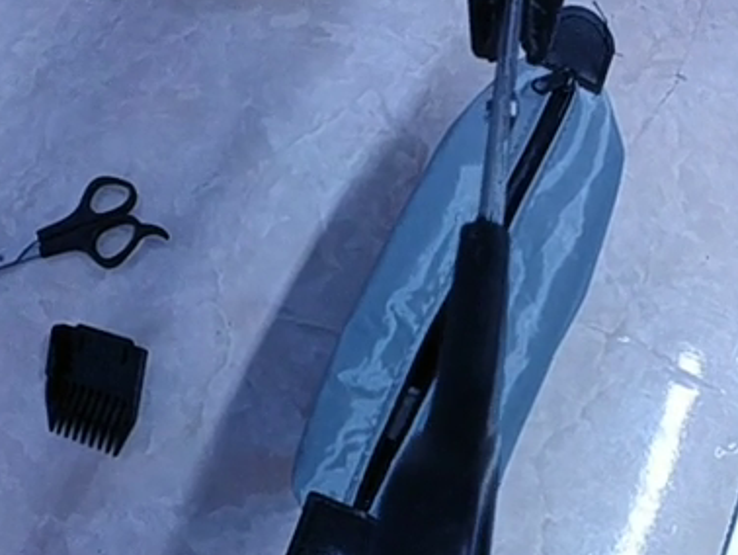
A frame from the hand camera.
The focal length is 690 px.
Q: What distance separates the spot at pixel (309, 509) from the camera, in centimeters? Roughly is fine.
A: Approximately 19cm.
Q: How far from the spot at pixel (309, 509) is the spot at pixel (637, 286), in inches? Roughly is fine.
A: Approximately 9in.
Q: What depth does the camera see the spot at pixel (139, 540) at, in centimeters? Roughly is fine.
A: Approximately 29cm.
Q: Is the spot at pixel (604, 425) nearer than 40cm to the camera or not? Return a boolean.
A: True
